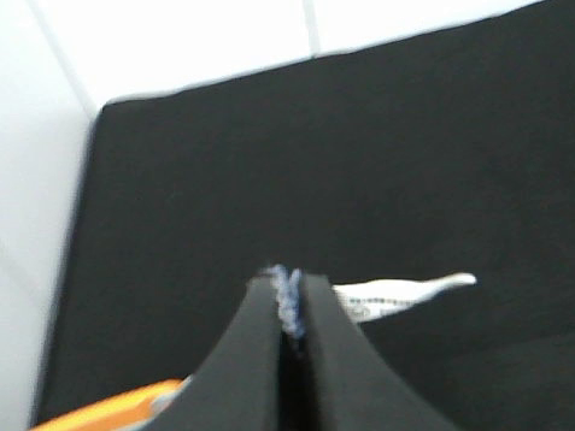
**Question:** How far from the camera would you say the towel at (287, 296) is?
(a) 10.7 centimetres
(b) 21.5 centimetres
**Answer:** (a)

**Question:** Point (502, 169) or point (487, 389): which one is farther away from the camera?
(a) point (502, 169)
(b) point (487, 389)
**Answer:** (a)

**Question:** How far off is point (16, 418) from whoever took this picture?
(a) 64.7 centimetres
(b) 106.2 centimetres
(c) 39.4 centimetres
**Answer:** (a)

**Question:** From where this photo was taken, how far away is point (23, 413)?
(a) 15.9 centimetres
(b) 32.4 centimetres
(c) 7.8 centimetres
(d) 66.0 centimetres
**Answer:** (d)

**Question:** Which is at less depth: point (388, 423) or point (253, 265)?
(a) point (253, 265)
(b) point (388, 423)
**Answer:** (b)

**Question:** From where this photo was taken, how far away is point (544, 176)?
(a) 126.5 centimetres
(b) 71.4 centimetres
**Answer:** (b)

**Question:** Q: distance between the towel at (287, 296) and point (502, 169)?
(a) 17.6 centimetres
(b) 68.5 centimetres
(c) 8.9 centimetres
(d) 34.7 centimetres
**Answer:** (b)

